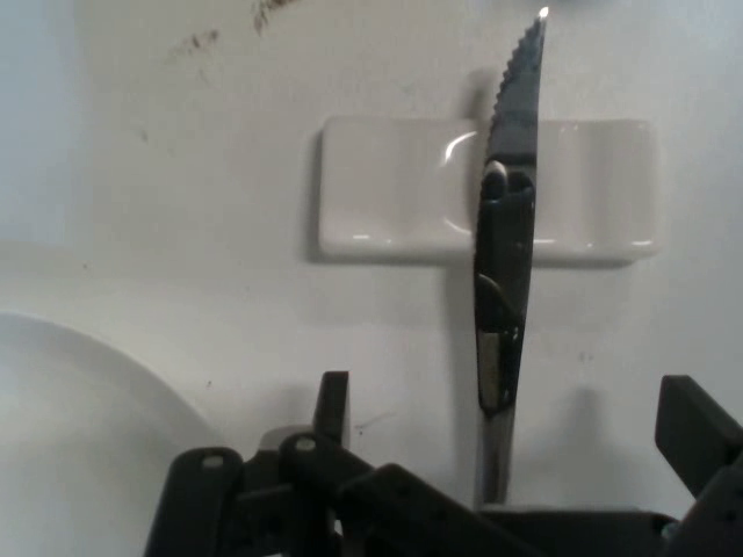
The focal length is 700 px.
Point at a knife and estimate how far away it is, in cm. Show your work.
Position in the image: (504, 238)
Opposite edges: (475, 252), (531, 257)
Apparent span = sqrt((531 - 475)^2 + (257 - 252)^2) = 56 px
True span ≈ 1.6 cm
Depth = focal length * true span / apparent span = 700 * 1.6 / 56 = 20.0 cm
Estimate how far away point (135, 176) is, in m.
0.21
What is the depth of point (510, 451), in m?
0.21
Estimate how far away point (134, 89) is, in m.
0.21
